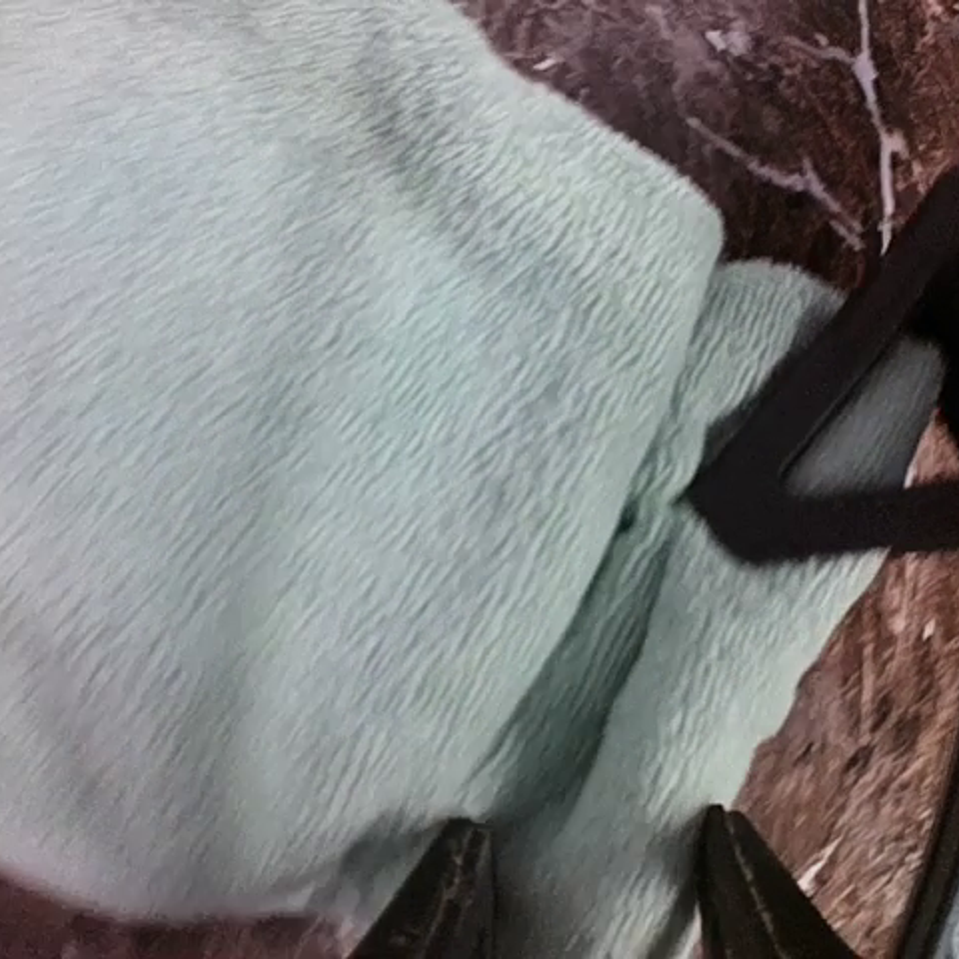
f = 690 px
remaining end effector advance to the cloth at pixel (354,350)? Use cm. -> 1.8cm
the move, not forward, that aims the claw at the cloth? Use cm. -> left: 3.1cm, then up: 6.9cm
